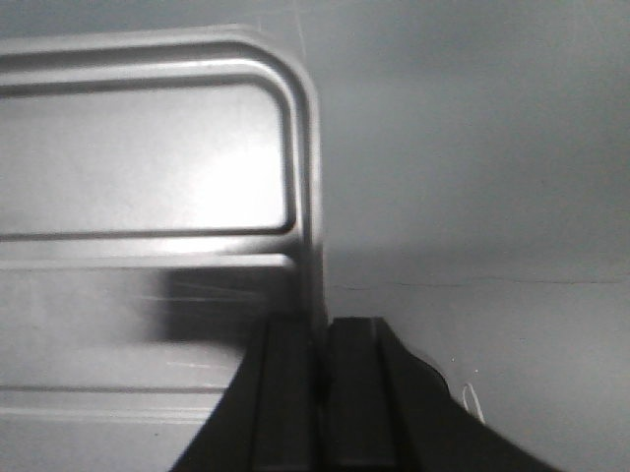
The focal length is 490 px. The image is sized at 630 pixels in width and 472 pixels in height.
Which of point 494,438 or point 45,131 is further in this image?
point 45,131

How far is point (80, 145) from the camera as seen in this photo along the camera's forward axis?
12.7 cm

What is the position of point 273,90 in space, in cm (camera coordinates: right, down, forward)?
(-1.0, -3.1, 11.8)

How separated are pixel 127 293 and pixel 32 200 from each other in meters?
0.03

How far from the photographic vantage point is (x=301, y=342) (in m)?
0.10

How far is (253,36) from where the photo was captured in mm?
111

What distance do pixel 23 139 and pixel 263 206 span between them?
0.07 m

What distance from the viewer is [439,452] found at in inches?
2.67

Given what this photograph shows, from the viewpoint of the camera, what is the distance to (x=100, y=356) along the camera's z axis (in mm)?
134

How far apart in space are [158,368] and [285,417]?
0.07 meters

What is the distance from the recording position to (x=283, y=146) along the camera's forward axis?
0.12 meters

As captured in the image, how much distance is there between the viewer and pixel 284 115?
11.9cm

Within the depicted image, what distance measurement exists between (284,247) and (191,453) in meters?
0.06

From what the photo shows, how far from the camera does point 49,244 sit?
0.424ft

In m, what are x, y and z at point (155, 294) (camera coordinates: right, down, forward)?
(-0.042, 0.020, 0.130)

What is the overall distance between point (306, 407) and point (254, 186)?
0.06 metres

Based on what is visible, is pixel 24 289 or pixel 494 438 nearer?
pixel 494 438

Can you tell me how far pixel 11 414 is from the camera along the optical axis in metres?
0.14

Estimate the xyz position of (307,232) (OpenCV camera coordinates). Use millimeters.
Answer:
(-2, 4, 121)

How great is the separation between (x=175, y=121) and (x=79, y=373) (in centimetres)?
7.5
